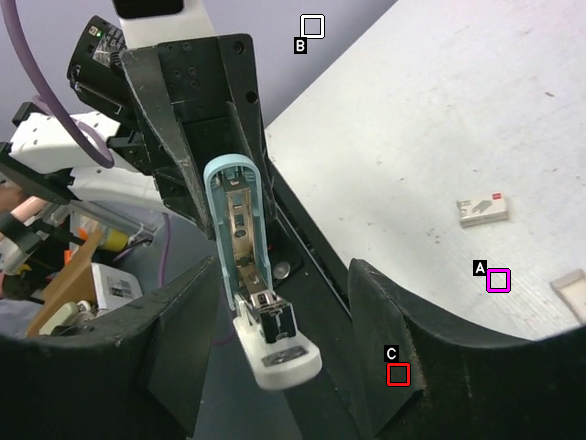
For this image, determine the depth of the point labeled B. 740 millimetres
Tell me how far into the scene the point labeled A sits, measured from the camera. 396 millimetres
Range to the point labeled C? 82 millimetres
